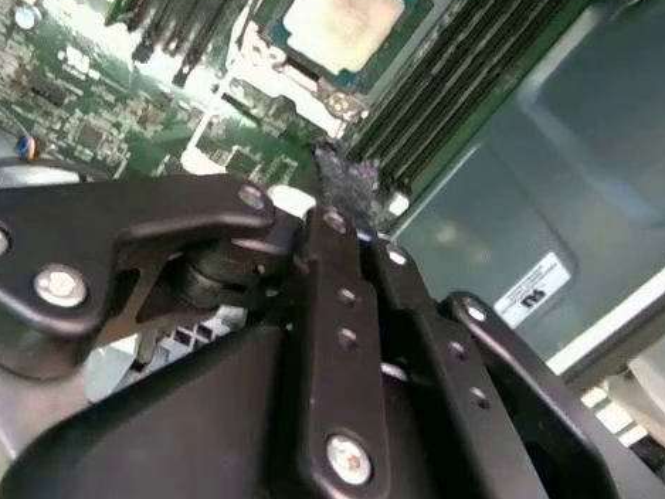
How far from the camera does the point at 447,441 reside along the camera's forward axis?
0.080m

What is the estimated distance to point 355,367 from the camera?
0.079m

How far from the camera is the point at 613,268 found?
0.586 ft

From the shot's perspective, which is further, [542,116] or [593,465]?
[542,116]

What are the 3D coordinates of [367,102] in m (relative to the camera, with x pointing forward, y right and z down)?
(0.274, 0.017, -0.072)

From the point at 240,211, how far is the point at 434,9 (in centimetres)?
18.9

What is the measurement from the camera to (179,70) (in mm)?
260

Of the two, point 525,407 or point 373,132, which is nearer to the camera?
point 525,407

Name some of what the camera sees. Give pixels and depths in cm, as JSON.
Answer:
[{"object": "cpu", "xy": [345, 3], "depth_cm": 24.2}]

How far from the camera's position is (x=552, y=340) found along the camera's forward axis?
0.593 feet

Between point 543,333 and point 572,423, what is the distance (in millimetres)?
92

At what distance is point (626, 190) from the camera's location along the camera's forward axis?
19.2 centimetres

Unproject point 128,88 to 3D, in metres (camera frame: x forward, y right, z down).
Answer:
(0.265, -0.100, -0.079)

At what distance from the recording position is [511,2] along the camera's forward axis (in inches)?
9.93

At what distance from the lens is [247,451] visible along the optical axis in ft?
0.218

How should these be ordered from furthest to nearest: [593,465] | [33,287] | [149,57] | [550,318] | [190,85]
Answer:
1. [190,85]
2. [149,57]
3. [550,318]
4. [593,465]
5. [33,287]

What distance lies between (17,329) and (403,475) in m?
0.052

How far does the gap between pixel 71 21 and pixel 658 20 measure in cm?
24.7
